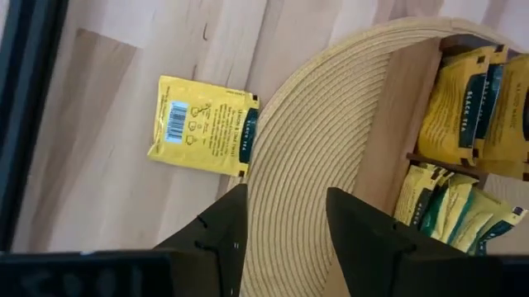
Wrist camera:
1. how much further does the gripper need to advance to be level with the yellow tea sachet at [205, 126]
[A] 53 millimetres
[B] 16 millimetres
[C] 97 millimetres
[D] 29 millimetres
C
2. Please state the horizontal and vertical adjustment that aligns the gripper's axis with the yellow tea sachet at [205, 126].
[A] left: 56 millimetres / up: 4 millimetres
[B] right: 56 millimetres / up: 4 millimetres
A
